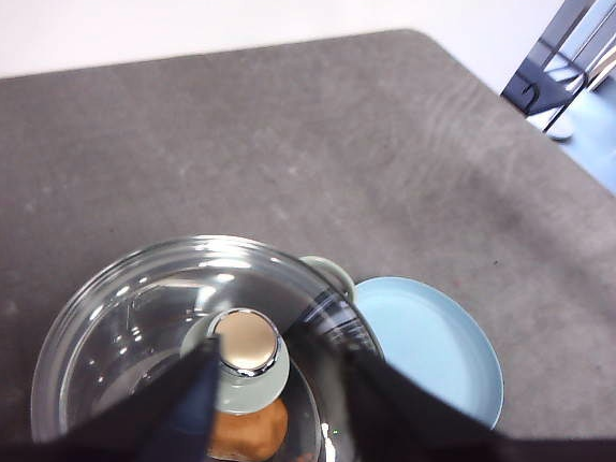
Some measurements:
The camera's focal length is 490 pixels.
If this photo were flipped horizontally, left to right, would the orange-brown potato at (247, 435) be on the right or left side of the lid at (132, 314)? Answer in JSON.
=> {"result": "left"}
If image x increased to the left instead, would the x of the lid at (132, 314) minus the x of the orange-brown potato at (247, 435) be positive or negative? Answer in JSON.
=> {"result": "positive"}
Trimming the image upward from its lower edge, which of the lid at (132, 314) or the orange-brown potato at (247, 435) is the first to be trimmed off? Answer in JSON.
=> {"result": "the orange-brown potato"}
